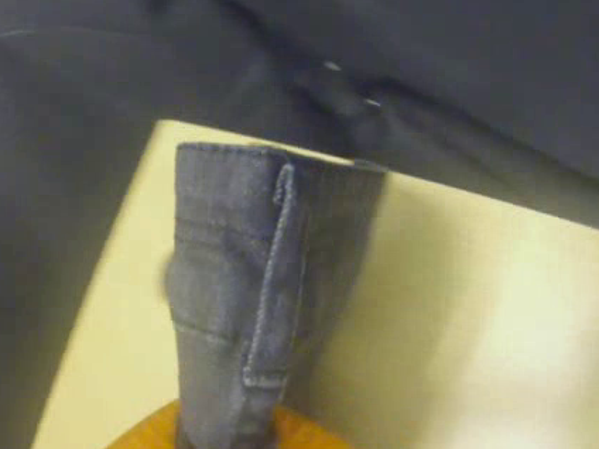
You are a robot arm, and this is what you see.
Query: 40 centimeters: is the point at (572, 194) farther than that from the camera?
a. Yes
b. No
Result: a.
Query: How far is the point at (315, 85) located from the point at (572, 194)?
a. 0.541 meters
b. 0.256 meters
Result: a.
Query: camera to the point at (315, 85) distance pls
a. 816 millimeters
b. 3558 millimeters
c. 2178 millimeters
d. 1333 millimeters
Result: a.
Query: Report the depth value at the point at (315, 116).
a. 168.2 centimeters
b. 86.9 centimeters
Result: b.
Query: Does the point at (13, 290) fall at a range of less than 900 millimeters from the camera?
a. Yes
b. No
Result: a.
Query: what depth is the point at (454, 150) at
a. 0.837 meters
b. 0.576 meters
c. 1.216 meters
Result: a.
